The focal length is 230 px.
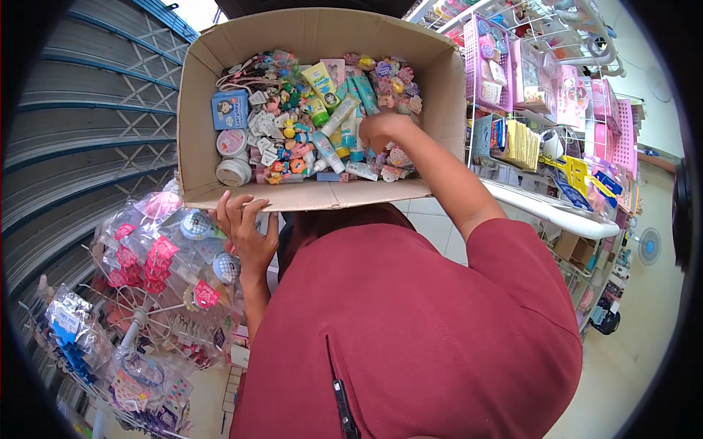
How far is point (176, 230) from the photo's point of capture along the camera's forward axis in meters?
0.351

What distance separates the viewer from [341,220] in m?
0.427

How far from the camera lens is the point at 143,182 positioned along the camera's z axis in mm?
791

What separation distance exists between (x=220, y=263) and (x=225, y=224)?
9.1cm

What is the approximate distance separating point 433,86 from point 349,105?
0.225m

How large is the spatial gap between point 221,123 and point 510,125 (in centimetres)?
65.8

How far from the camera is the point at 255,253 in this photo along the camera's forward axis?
0.367m

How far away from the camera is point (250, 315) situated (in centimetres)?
36.9

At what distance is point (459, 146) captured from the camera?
0.409m

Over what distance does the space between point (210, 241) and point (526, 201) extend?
0.577 m

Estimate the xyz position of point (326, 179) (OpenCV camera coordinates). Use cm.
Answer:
(-5.5, -9.5, 60.3)

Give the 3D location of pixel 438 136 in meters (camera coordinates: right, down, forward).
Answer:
(0.223, -0.191, 0.494)

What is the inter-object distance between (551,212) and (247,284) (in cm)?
50.8

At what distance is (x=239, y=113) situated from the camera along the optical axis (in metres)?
0.449

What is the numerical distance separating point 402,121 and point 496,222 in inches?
9.40

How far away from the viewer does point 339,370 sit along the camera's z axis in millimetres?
158

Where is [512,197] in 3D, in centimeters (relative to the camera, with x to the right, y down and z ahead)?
(26.8, -2.8, 29.0)

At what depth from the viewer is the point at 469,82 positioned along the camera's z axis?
0.407 m
